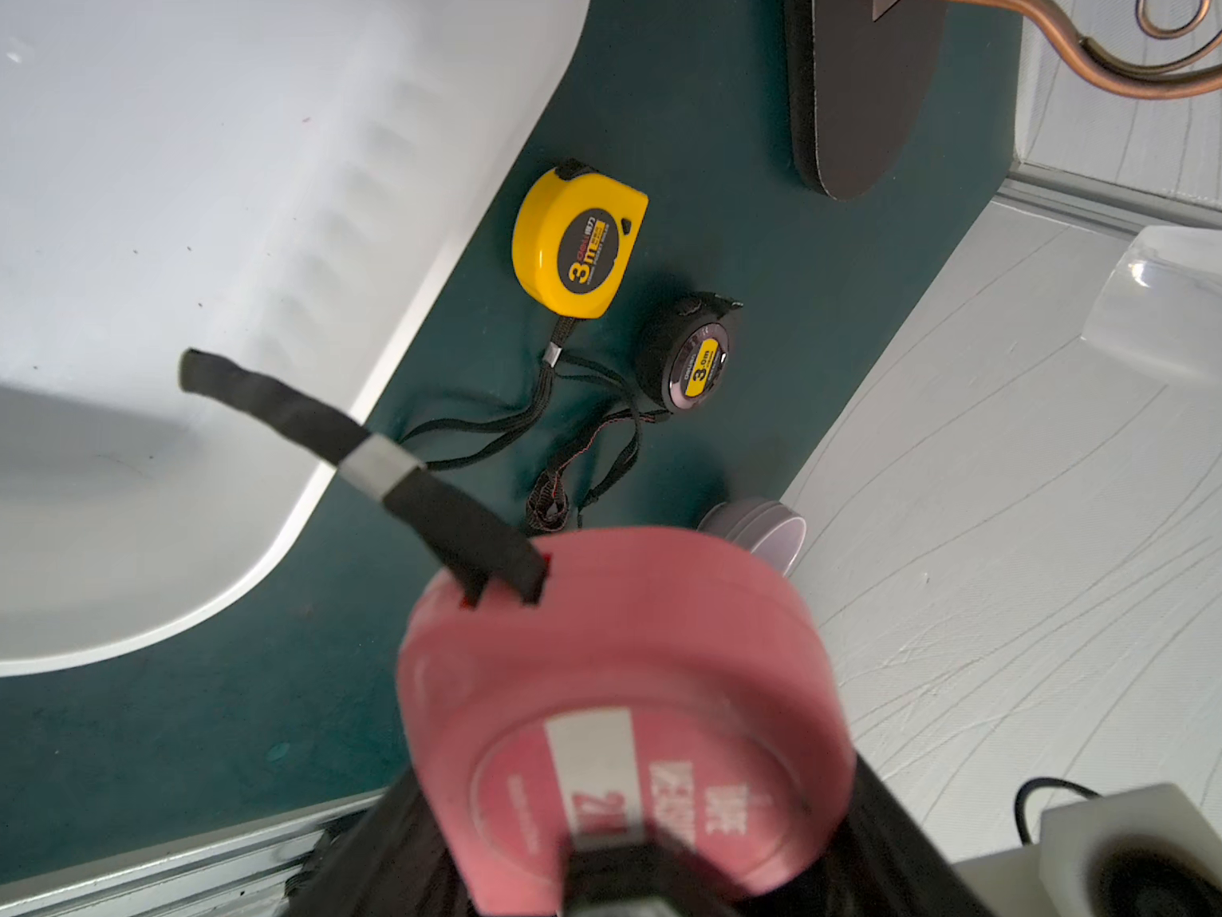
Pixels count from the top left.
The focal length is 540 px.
Q1. Would the black tape measure located at (686, 334) make it through a 10 centimetres-wide passage?
A1. yes

